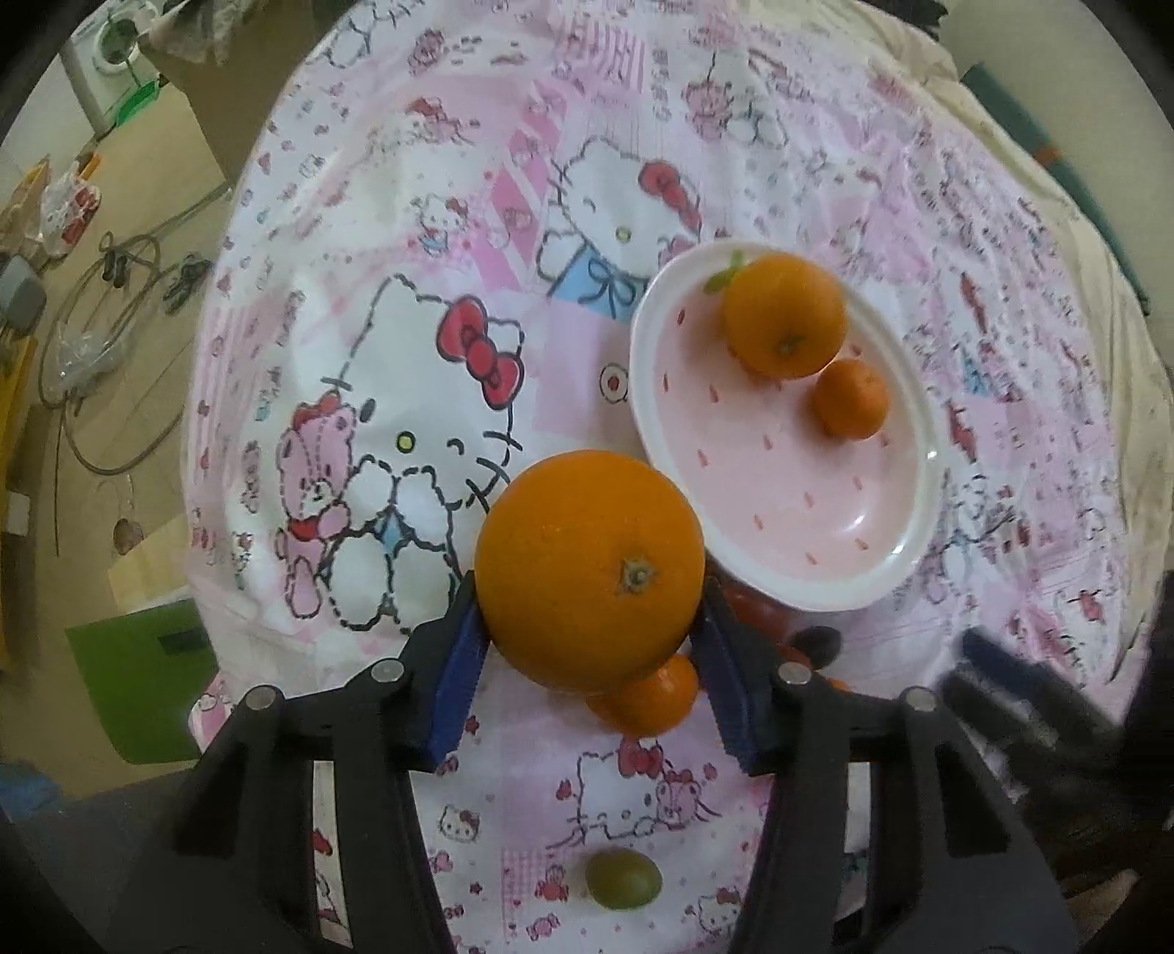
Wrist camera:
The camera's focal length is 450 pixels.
Which way does the pink plate located at x=817, y=521 need to move relative to the camera to reach the big orange located at x=588, y=564, farther or closer?
=> closer
I'm curious, is the big orange located at x=588, y=564 narrower than 30 mm? Reply YES or NO.
=> NO
which direction does the pink plate located at x=817, y=521 need to be dragged to reach the big orange located at x=588, y=564, right or left?
=> left
